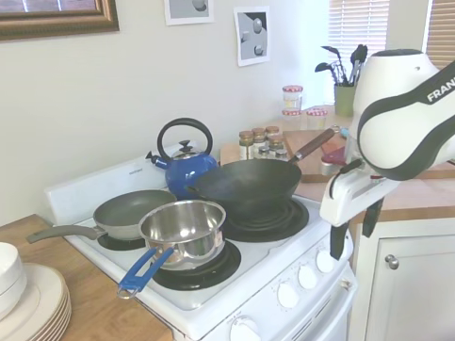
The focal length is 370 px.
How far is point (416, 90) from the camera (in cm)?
39.7
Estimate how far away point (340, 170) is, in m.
0.55
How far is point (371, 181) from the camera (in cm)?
59.7
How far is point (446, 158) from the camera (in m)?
0.44
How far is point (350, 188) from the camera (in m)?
0.55
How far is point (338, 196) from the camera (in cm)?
55.5
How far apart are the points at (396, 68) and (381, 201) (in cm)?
26.6
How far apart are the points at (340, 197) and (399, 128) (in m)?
0.17
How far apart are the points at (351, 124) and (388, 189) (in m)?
0.15
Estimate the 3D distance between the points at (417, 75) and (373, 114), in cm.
10.9
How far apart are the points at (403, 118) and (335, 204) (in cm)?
19.0
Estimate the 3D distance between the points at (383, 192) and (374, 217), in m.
0.06
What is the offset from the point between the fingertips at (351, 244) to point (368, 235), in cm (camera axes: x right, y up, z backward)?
3.6, 1.5, -1.2
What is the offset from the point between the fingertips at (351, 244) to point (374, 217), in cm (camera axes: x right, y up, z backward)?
3.8, 5.2, 1.0
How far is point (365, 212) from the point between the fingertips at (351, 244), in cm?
6.5
